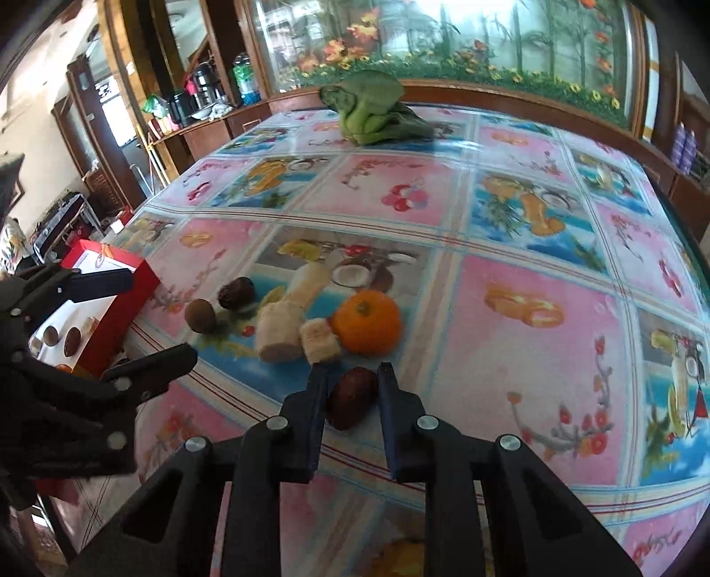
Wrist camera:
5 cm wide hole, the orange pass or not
yep
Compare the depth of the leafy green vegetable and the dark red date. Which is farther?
leafy green vegetable
